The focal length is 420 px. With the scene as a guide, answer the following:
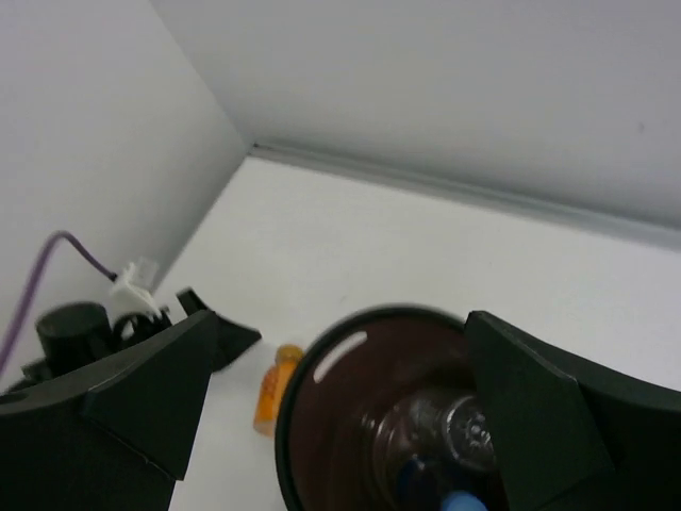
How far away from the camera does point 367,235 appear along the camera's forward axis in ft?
2.250

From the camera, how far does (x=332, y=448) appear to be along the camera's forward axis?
0.402 m

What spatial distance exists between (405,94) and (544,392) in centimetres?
58.1

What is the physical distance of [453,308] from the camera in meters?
0.587

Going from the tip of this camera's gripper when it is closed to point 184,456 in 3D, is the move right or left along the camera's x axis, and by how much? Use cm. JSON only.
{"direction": "left", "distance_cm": 4.4}

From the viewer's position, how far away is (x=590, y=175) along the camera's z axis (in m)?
0.565

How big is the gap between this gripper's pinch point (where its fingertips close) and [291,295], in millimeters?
534

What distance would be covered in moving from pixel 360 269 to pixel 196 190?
1.546 ft

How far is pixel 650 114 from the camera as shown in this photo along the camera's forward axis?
45.7 cm

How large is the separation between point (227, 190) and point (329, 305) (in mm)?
352

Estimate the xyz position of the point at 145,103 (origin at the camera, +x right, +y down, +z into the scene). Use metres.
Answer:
(-0.374, -0.289, 0.764)

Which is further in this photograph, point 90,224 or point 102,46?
point 90,224

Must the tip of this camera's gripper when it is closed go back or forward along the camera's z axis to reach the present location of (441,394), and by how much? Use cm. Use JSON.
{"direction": "forward", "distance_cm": 31.2}

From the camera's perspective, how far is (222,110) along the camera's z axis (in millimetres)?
900

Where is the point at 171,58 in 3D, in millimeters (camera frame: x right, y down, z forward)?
(-333, -383, 783)

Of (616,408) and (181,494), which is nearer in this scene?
(616,408)

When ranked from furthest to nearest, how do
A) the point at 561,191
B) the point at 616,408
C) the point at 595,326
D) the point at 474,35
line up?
the point at 561,191 > the point at 595,326 > the point at 474,35 > the point at 616,408

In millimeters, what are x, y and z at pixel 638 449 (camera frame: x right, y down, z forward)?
(44, 29, 63)

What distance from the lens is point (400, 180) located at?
732 mm

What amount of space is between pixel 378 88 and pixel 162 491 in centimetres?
61.1

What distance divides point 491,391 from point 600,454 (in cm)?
5.4

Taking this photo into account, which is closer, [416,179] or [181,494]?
[181,494]

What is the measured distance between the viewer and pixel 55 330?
0.365 metres

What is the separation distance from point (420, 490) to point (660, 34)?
47.2cm

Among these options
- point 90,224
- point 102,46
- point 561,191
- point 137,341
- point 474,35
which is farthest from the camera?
point 90,224

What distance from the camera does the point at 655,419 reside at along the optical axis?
0.060m

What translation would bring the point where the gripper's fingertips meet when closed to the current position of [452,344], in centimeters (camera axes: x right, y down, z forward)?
(9.1, 5.0, 20.7)
